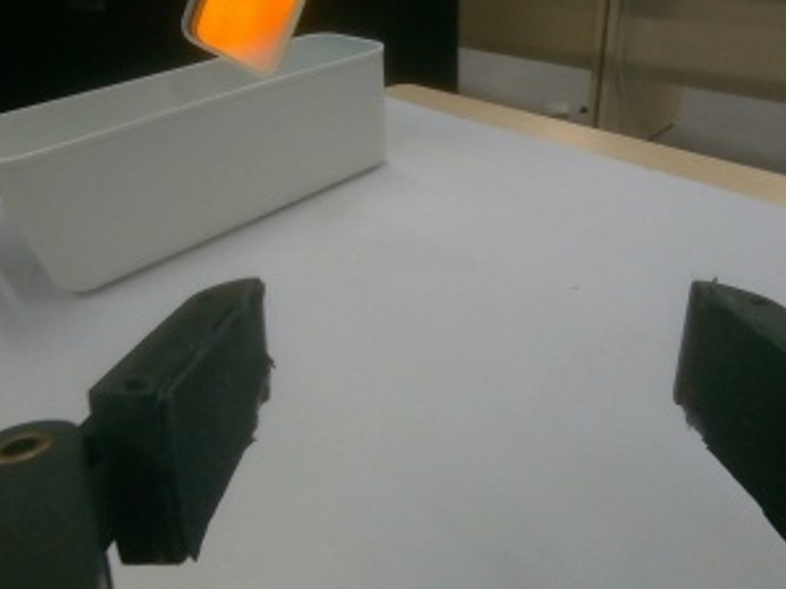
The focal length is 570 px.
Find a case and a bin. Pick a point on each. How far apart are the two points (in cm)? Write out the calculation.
Case: at (256, 6), depth ≈ 38.0 cm
Bin: at (180, 156), depth ≈ 34.9 cm
Difference across the image ≈ 11.3 cm
Depth difference = 38.0 − 34.9 = 3.1 cm
Total distance = √(difference across the image² + depth difference²) = √(11.3² + 3.1²) = 11.7 cm
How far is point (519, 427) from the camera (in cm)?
24.7
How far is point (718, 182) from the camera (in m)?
0.45
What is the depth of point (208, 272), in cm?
36.1
